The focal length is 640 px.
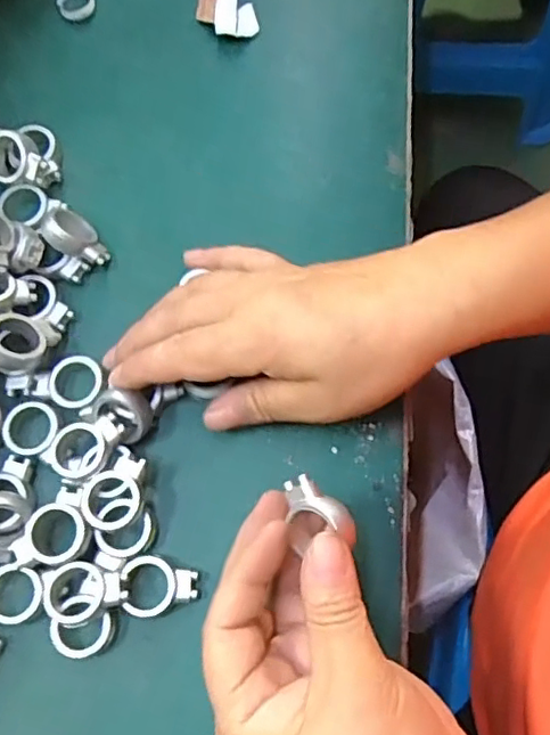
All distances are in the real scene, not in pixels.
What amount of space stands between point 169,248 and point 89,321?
0.181 ft

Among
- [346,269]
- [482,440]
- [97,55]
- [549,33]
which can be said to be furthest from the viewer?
[549,33]

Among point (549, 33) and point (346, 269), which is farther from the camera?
point (549, 33)

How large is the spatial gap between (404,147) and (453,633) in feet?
1.263

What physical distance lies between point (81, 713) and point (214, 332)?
171mm

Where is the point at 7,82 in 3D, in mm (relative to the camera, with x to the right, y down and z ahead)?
(-149, -158, 376)

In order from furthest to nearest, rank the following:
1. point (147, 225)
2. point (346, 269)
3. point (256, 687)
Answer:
point (147, 225) → point (346, 269) → point (256, 687)

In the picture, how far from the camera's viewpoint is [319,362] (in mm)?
254

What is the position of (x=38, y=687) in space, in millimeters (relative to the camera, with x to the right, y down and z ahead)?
(-102, 138, 272)

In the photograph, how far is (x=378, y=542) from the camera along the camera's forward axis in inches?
11.12

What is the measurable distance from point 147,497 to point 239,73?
23.8 centimetres

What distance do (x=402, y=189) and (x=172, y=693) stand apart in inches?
10.42

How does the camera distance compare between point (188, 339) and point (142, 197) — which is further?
point (142, 197)

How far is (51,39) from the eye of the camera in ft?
1.268

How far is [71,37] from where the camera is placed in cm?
38.7

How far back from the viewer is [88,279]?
0.335 m

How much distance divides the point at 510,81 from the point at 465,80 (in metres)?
0.070

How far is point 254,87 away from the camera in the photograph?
368 mm

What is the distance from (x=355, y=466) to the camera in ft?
0.963

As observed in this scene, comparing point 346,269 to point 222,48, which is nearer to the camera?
point 346,269

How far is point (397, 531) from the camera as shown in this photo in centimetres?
28.3

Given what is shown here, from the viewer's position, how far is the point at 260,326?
253mm

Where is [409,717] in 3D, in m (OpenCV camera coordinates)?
(0.042, 0.109, 0.193)
